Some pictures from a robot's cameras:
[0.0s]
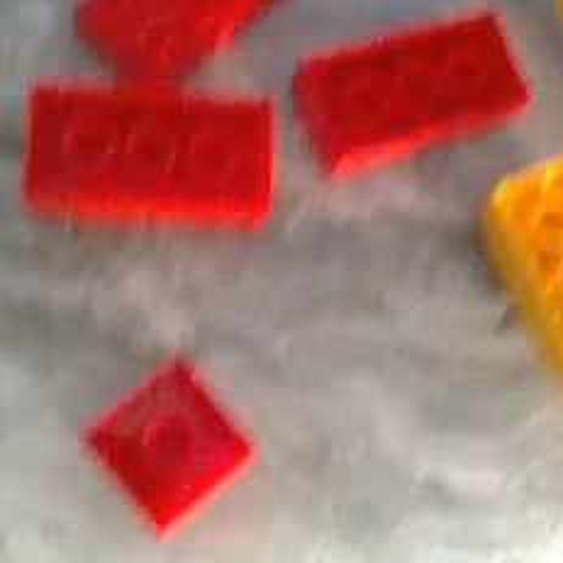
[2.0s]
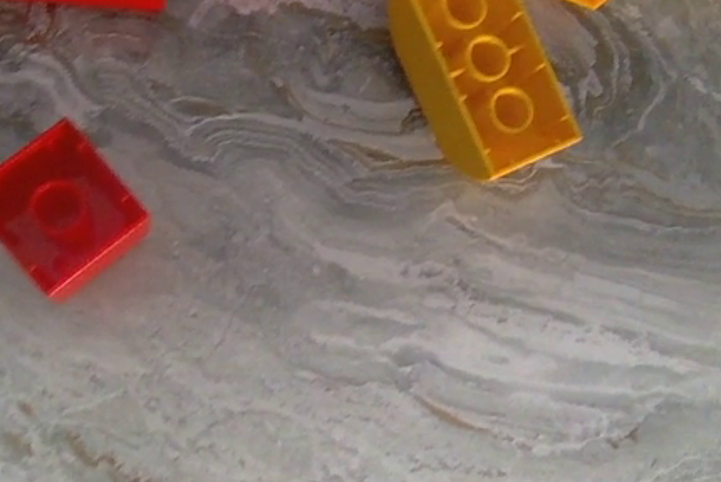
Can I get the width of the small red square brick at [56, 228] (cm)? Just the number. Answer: 3.1
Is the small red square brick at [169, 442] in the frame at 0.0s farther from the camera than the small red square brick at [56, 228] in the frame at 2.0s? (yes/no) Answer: Yes.
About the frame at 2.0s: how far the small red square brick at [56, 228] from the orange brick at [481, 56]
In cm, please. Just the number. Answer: 12.8
